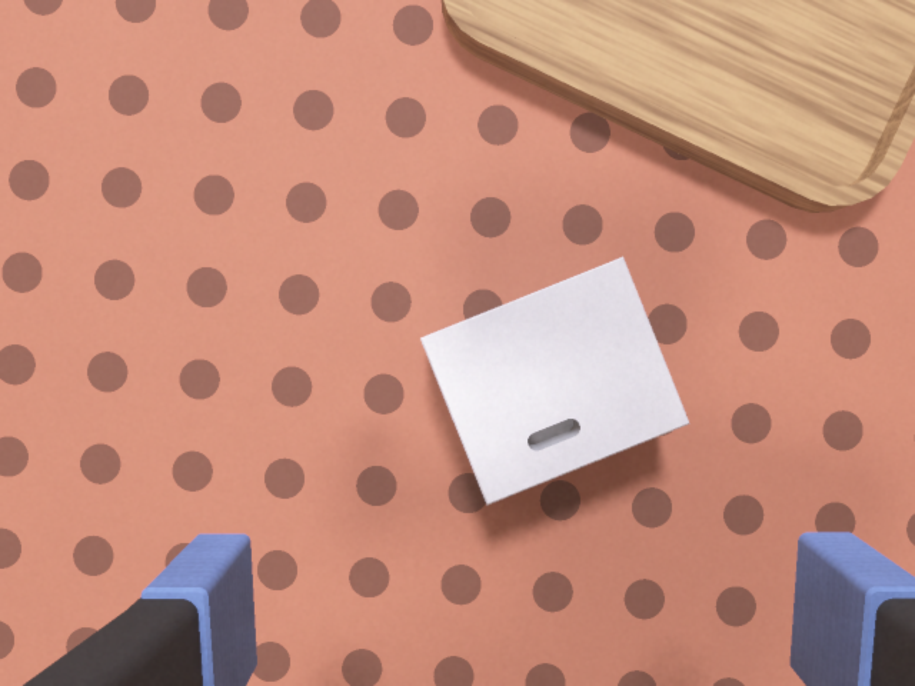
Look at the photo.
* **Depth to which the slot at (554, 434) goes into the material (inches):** 0.4 inches
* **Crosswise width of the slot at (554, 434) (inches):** 0.2 inches
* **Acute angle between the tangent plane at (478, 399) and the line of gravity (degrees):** 90°
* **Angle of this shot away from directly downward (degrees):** 0°
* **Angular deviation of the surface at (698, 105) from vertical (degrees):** 90°
